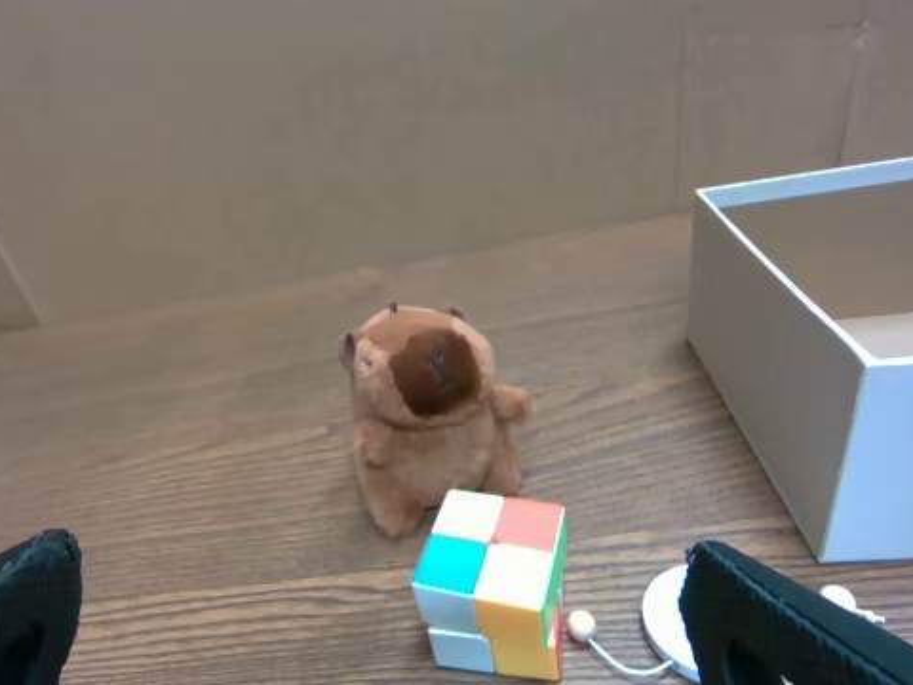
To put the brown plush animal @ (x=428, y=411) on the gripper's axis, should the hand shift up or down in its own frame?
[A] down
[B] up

[A] down

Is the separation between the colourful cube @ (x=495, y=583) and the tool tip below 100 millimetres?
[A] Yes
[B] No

[B] No

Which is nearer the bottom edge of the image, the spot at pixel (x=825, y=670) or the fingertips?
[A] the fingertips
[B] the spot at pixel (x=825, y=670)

[B] the spot at pixel (x=825, y=670)

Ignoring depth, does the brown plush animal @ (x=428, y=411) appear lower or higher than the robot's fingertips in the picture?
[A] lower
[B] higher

[B] higher

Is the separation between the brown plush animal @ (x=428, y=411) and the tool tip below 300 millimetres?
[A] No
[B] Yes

[B] Yes

